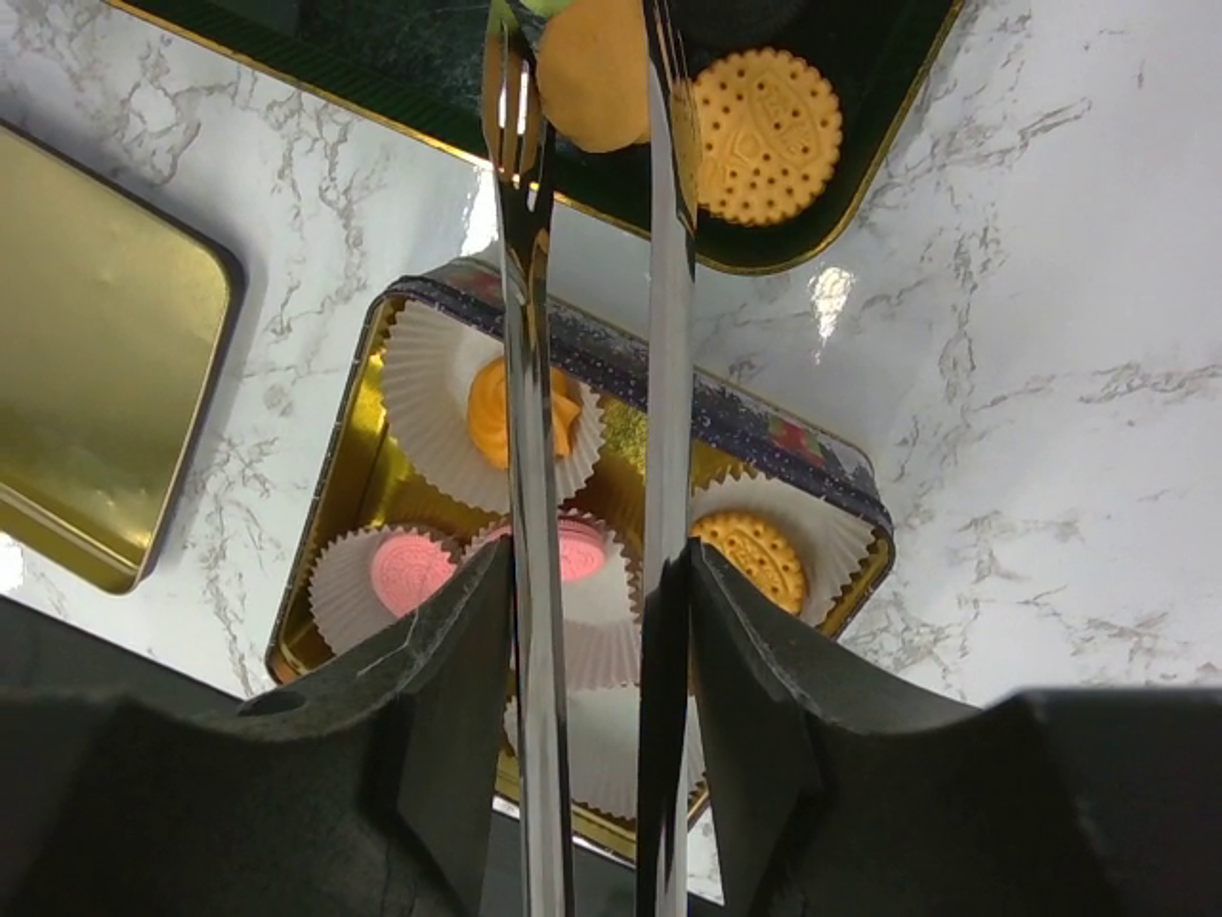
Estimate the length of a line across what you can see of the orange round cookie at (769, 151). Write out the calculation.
Real span ≈ 4.6 cm
Edge pixels: (766, 50), (772, 221)
Span in the image = sqrt((772 - 766)^2 + (221 - 50)^2) = 171 px
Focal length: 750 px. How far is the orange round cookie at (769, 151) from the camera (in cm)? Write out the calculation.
Distance from the camera = focal length * real span / span in the image = 750 * 4.6 / 171 = 20.2 cm
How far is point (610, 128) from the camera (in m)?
0.216
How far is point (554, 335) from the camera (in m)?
0.222
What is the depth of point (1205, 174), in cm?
20.8
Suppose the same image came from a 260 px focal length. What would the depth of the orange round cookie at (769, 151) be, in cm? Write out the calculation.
Distance from the camera = focal length * real span / span in the image = 260 * 4.6 / 171 = 7.0 cm
